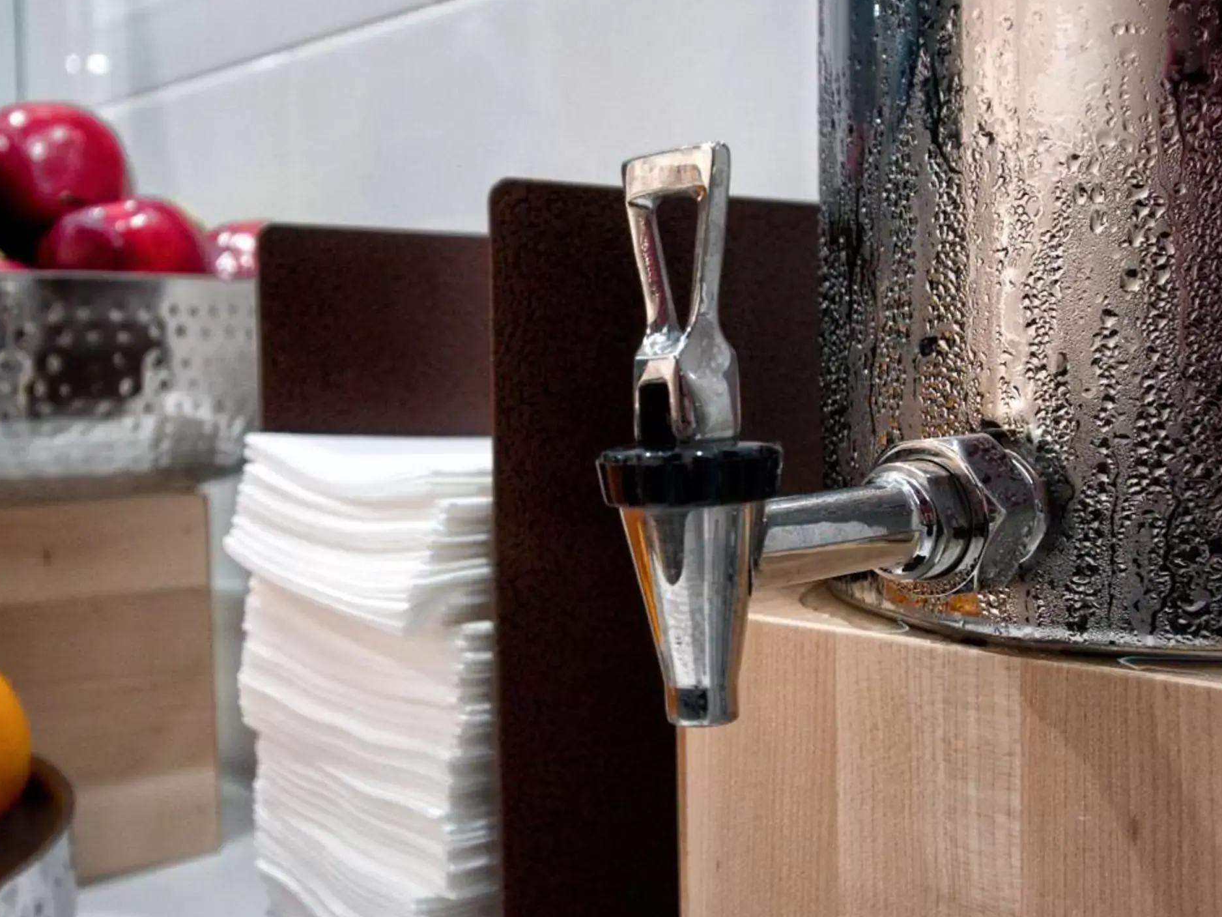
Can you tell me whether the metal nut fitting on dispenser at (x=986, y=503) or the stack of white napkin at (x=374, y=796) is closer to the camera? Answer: The metal nut fitting on dispenser
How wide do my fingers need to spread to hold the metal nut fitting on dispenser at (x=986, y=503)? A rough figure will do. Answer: Around 3 centimetres
